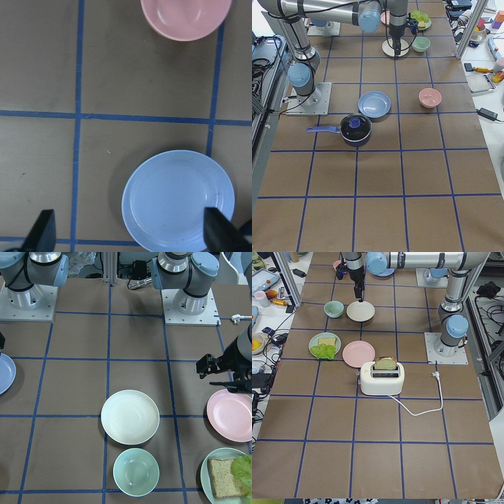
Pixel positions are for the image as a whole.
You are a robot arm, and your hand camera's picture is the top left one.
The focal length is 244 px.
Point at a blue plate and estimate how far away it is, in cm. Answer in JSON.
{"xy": [178, 199], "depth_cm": 45.2}
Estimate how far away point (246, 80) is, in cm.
42.6
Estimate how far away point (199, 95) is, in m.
0.429
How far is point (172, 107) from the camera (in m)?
0.432
